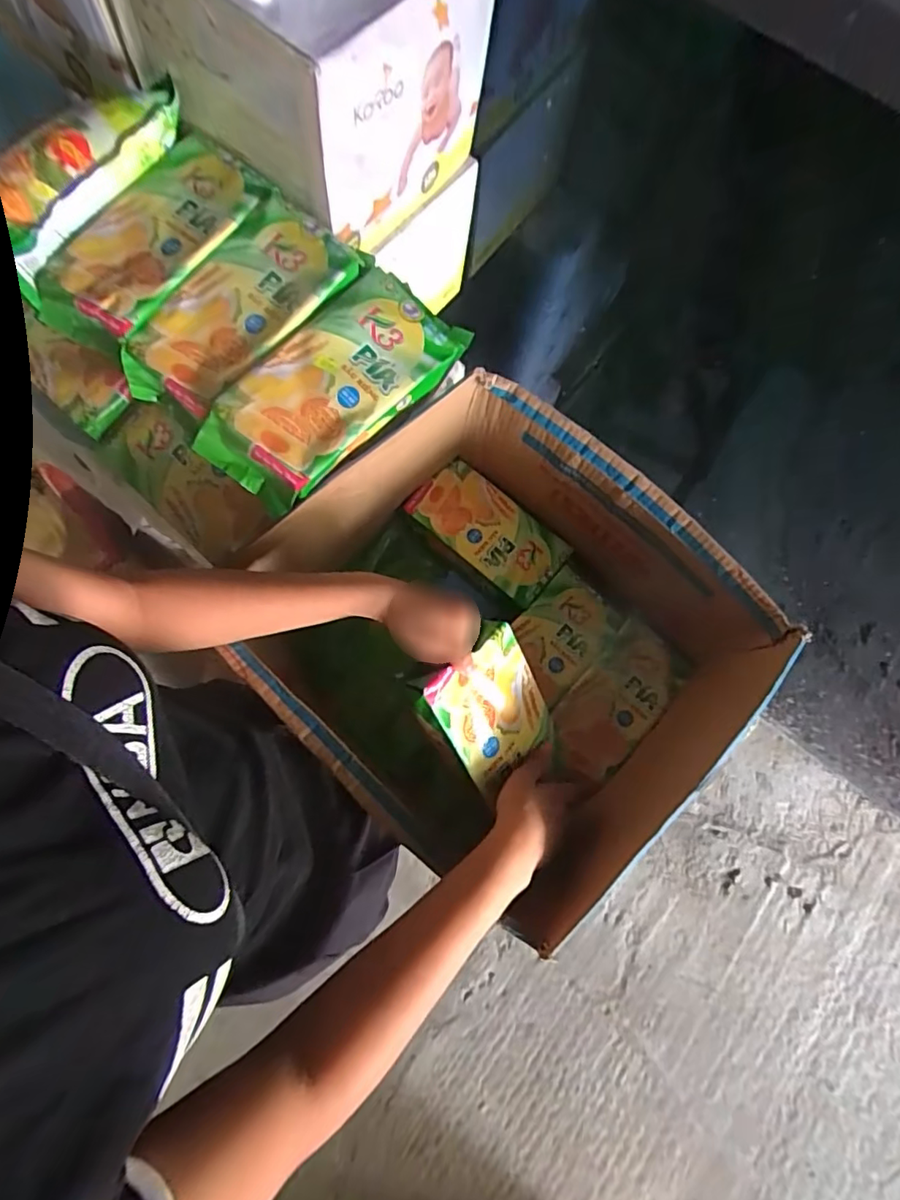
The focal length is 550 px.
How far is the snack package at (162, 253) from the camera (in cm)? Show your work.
Endpoints: (227, 150), (56, 331)
Real size ≈ 23.4 cm
Size in the image = √((227 − 56)² + (331 − 150)²) = 249 px
Depth = focal length × real size / size in the image = 550 × 23.4 / 249 = 51.7 cm
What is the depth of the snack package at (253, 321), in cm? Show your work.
Endpoints: (141, 401), (320, 226)
Real size ≈ 23.2 cm
Size in the image = √((320 − 141)² + (401 − 226)²) = 250 px
Depth = focal length × real size / size in the image = 550 × 23.2 / 250 = 51.0 cm
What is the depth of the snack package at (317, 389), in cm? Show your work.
Endpoints: (224, 474), (423, 305)
Real size ≈ 24.2 cm
Size in the image = √((423 − 224)² + (474 − 305)²) = 261 px
Depth = focal length × real size / size in the image = 550 × 24.2 / 261 = 51.0 cm
